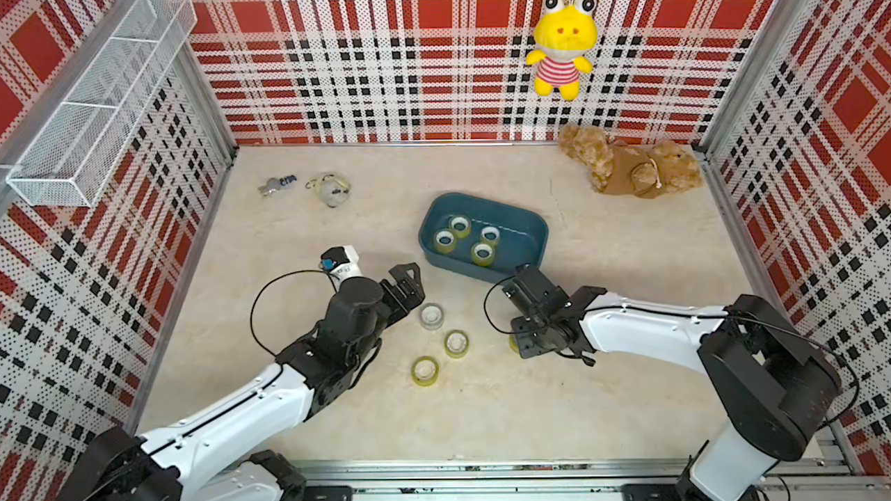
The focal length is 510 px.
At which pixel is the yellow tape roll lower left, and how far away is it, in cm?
(424, 372), 89.0 cm
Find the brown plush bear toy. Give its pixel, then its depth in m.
(662, 170), 1.079 m
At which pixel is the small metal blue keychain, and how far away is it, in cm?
(273, 186), 113.2 cm
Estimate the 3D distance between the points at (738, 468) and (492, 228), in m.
0.601
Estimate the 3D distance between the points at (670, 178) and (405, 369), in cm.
66.6
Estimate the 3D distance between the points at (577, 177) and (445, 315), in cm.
46.7
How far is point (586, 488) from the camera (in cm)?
78.1
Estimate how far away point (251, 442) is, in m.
0.521
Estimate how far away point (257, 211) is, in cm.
113.5
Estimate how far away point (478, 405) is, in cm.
86.1
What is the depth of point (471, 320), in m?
0.958
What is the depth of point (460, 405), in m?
0.858
